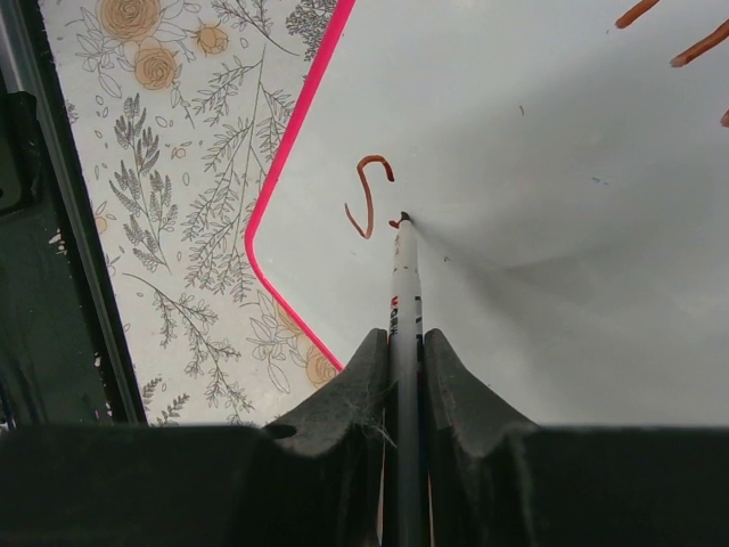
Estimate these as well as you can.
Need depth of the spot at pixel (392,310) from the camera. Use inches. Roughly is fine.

6 in

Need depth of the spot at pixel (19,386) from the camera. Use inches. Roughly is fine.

12 in

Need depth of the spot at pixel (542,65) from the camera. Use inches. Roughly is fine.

5 in

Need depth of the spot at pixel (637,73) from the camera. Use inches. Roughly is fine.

4 in

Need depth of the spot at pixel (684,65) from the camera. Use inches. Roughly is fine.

4 in

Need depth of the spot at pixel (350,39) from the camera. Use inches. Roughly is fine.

6 in

